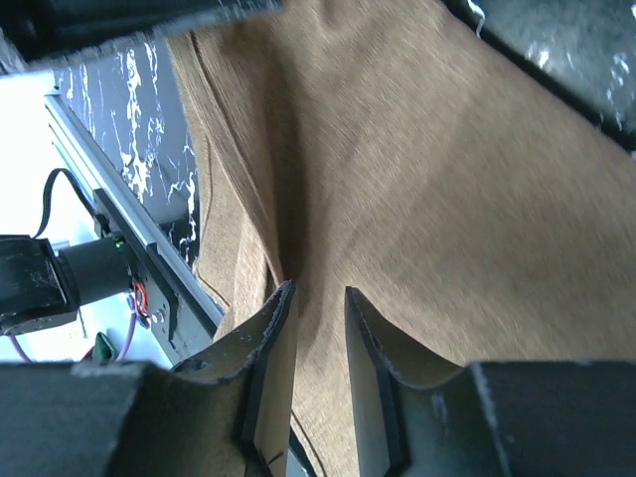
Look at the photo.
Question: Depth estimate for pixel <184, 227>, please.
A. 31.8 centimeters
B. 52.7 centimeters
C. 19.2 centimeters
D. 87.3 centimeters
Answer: A.

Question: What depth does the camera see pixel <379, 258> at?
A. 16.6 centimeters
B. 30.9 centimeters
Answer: A.

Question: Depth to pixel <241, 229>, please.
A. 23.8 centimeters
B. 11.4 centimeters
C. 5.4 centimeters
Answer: A.

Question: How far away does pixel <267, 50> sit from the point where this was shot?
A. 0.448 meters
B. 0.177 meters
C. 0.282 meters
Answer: B.

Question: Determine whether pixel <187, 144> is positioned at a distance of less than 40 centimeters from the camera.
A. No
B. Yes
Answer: B.

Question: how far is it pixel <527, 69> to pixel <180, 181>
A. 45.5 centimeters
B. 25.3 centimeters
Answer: B.

